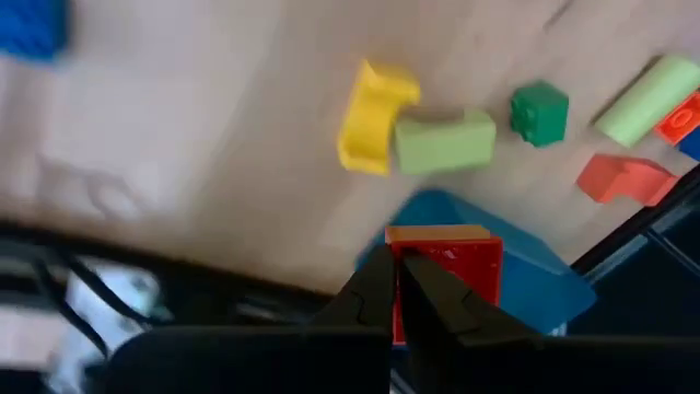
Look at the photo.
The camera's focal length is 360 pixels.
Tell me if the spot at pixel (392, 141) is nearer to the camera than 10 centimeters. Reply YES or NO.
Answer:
NO
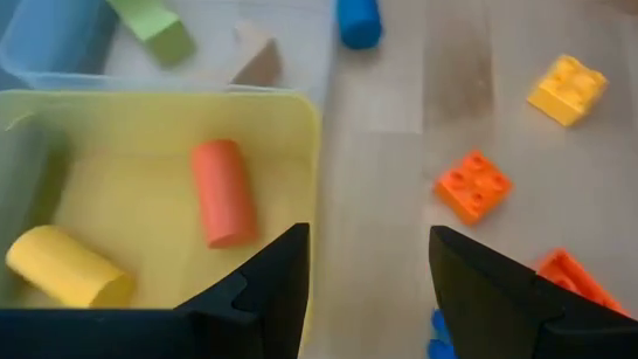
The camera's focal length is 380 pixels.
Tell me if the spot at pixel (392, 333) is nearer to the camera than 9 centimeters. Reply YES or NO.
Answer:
NO
